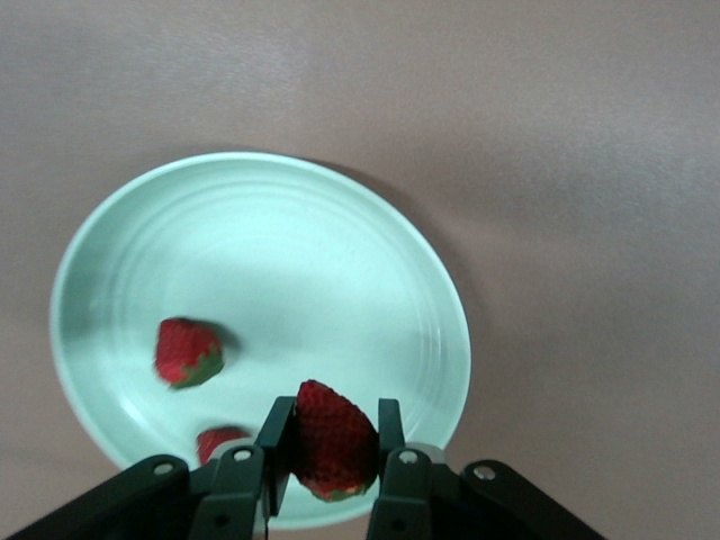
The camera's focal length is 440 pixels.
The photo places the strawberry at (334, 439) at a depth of 14 cm.
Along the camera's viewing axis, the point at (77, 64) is 19 cm out.
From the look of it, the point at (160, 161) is 20 cm from the camera.
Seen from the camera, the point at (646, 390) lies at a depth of 23 cm.
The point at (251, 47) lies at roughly 19 cm from the camera.
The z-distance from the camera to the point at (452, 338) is 20 cm.
